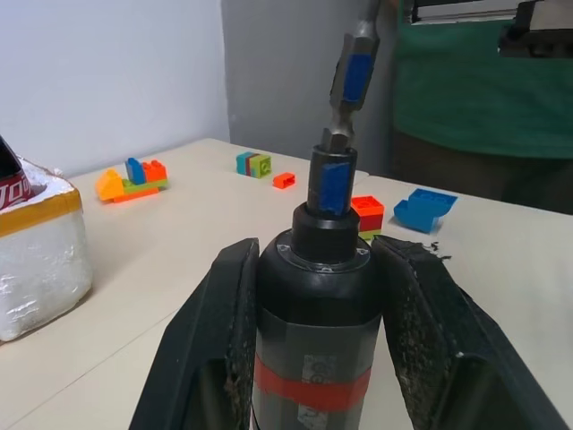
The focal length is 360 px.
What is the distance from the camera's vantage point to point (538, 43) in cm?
9.6

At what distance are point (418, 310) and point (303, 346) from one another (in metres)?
0.029

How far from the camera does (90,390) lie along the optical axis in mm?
226

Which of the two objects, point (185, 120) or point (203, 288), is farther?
point (185, 120)

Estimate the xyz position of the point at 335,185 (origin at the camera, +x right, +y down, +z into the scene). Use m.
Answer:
(0.011, -0.007, 0.079)

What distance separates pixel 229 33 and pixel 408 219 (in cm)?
61.3

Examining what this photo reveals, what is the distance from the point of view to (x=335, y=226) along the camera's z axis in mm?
80

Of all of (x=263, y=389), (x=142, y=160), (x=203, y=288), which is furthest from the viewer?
(x=142, y=160)

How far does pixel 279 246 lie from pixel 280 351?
26 millimetres

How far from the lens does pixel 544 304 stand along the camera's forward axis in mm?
292

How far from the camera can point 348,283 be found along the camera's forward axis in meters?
0.080

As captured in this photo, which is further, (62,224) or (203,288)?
(62,224)

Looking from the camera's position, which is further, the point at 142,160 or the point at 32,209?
the point at 142,160

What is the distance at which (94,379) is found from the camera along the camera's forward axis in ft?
0.765

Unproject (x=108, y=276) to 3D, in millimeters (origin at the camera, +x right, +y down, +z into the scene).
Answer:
(-169, 57, 333)

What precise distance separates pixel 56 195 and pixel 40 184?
48mm

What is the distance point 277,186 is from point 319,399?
45.4 cm

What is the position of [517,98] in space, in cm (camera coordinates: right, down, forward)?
(33.6, -17.2, 50.9)

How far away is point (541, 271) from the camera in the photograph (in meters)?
0.332

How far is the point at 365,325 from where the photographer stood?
83 mm

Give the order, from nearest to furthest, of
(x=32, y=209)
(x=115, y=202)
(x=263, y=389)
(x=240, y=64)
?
(x=263, y=389), (x=32, y=209), (x=115, y=202), (x=240, y=64)

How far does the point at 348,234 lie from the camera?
81mm

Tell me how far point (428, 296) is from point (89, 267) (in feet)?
0.985
